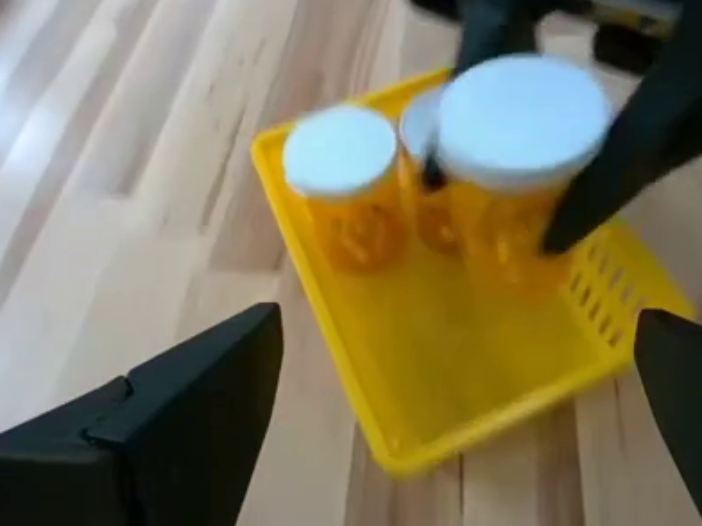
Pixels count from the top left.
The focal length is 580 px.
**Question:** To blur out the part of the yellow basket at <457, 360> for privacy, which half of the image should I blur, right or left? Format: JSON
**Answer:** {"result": "right"}

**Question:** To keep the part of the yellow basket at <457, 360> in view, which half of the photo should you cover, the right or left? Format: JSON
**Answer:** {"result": "left"}

